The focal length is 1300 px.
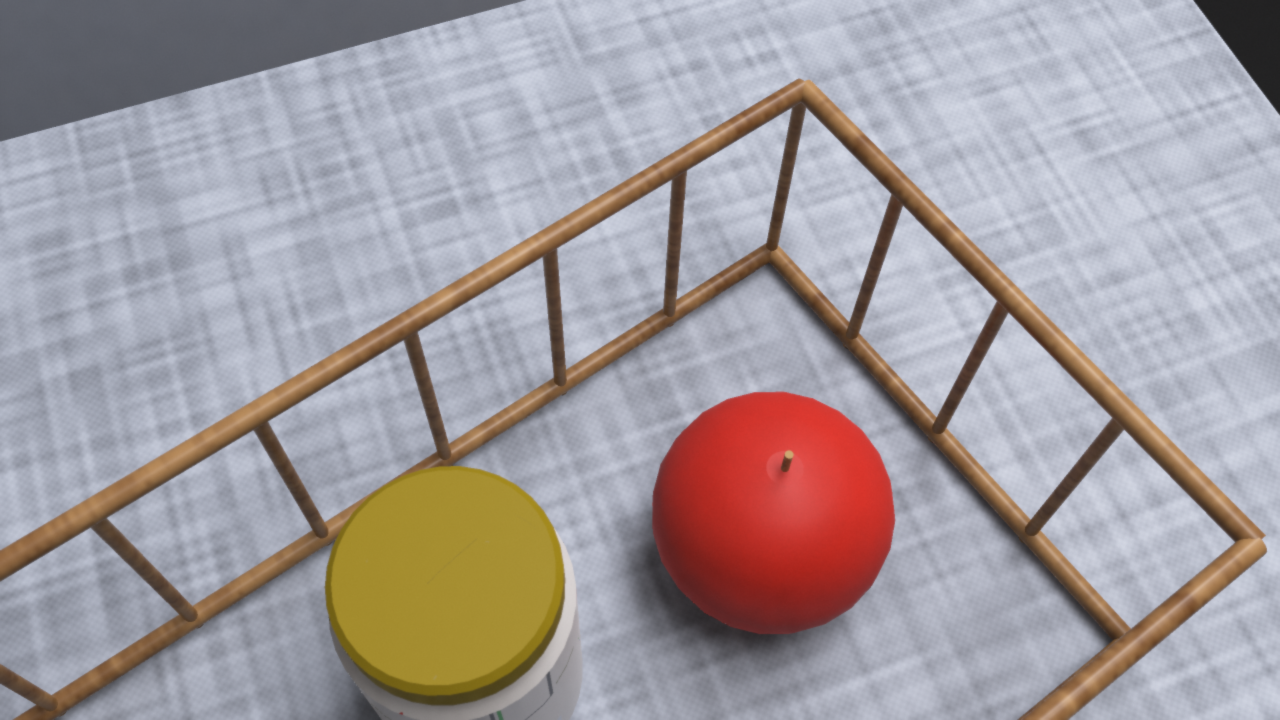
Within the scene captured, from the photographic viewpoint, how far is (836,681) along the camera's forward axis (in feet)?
1.391

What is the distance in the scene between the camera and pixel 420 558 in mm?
332

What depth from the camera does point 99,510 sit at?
0.339 meters

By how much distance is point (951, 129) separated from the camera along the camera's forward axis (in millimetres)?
530

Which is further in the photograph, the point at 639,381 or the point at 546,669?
the point at 639,381

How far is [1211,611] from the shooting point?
1.434ft

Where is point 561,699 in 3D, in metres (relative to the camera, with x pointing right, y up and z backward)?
(-0.023, -0.099, -0.378)

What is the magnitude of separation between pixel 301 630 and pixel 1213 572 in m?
0.279

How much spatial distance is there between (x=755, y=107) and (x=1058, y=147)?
0.182 meters

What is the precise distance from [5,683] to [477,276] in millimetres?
181

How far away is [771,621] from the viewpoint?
0.390 m

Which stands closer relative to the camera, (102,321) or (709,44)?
(102,321)

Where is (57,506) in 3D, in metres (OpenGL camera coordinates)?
(-0.201, -0.051, -0.448)

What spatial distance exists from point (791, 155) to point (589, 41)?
0.147m

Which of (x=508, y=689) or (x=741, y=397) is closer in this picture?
(x=508, y=689)

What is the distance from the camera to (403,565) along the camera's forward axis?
0.331m

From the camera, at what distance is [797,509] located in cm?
37.8
